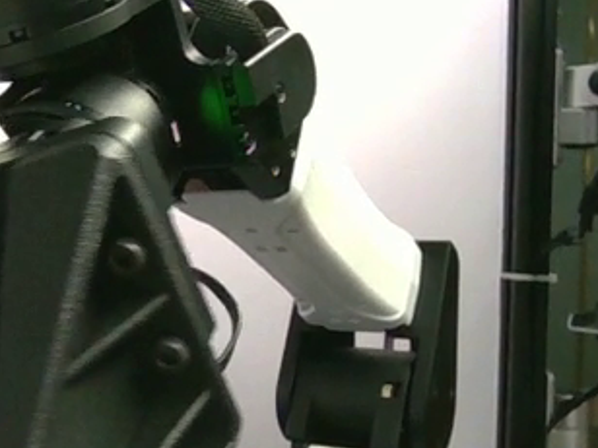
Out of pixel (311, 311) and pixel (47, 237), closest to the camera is pixel (47, 237).
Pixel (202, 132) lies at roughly 29.5 cm from the camera.
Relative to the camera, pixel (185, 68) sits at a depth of 28.6 cm.
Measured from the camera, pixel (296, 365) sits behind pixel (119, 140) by 35.9 cm.
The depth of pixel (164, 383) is 15.7 cm.
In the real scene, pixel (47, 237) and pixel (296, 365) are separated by 37.9 cm, point to point.
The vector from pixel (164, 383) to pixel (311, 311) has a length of 31.9 cm.
